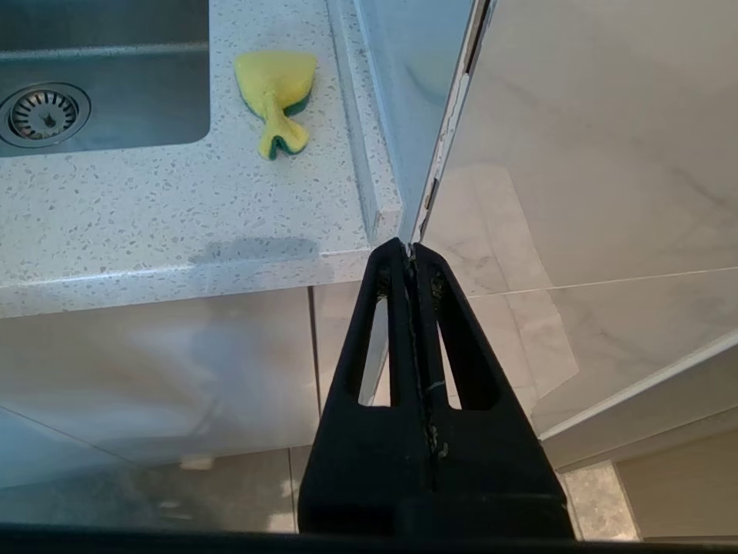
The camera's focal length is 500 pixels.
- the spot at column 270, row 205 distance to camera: 311 mm
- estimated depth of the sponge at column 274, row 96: 336 mm
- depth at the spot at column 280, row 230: 302 mm
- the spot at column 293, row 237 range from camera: 300 mm
